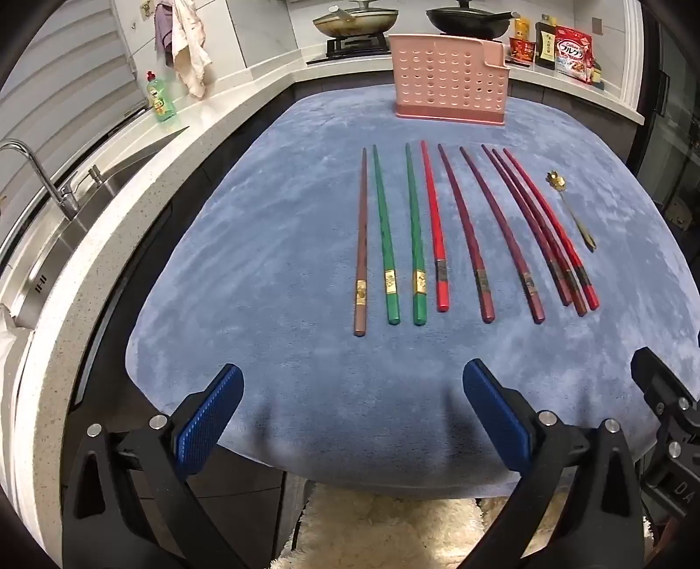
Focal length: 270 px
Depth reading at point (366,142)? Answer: Around 320 millimeters
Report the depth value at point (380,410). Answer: Around 140 millimeters
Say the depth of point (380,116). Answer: Around 376 millimeters
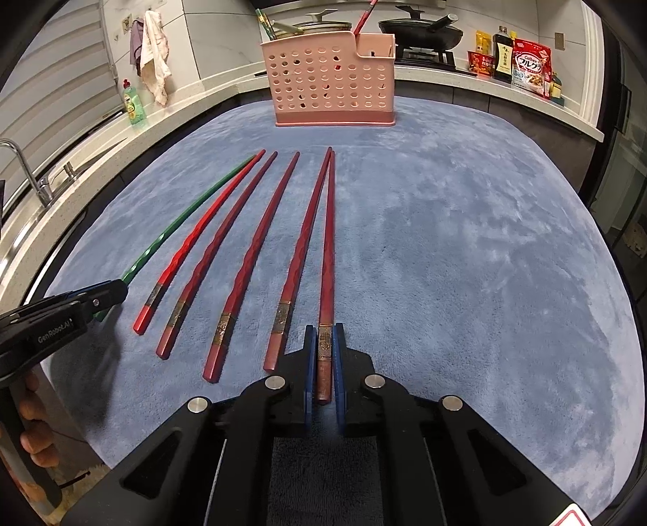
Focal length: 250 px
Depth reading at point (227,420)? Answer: Around 60 millimeters
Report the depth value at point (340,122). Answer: Around 313 millimeters
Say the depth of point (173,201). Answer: Around 233 millimeters
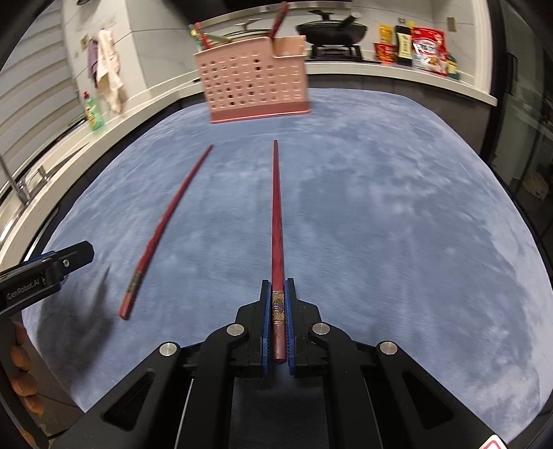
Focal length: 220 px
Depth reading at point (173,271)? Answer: Around 144 millimeters
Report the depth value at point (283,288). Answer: Around 121 millimeters
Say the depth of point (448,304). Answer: Around 97 millimeters
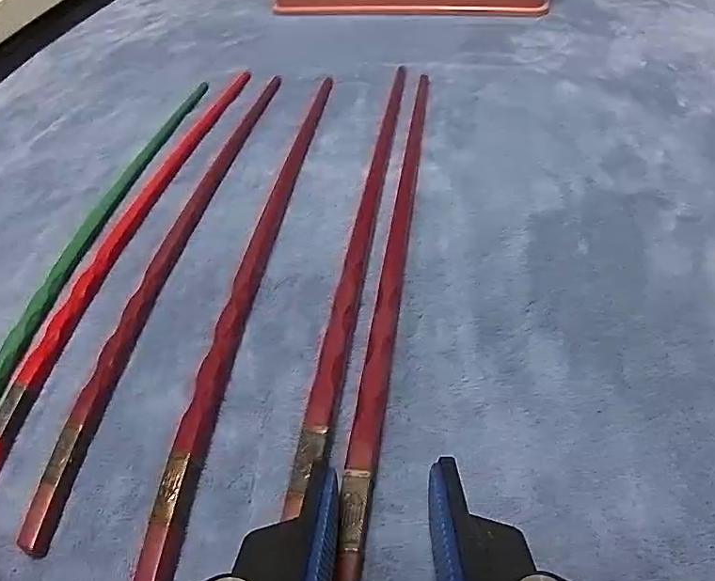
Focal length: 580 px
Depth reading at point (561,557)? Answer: Around 113 millimeters
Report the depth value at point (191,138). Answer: Around 250 millimeters
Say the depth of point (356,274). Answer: Around 180 millimeters
